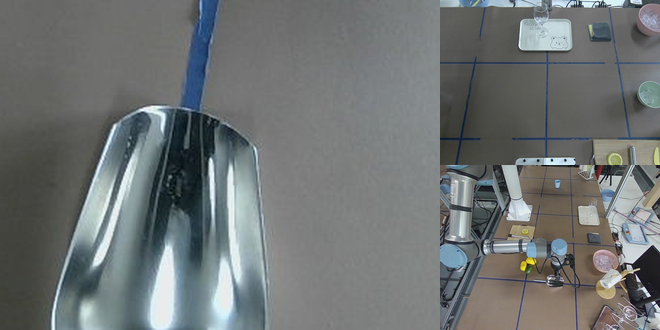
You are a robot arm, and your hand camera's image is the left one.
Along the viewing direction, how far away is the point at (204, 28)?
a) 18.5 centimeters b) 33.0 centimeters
b

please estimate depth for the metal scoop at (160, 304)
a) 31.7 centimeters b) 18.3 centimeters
a

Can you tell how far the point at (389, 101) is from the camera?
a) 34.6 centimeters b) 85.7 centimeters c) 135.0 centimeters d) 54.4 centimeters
a

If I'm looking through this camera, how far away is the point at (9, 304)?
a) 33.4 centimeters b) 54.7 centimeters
a

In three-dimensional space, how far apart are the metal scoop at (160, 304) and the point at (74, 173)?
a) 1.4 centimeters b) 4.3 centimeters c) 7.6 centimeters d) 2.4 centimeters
c

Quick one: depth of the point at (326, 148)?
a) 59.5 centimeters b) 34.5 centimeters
b

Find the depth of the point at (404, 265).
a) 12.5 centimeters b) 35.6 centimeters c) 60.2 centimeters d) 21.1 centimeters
b

